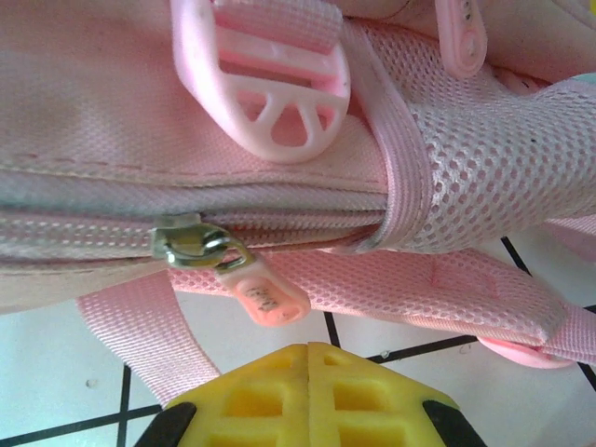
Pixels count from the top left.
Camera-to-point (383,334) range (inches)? 6.7 in
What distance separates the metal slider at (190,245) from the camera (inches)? 2.5 in
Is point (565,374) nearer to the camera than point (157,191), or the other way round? point (157,191)
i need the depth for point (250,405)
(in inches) 2.8 in
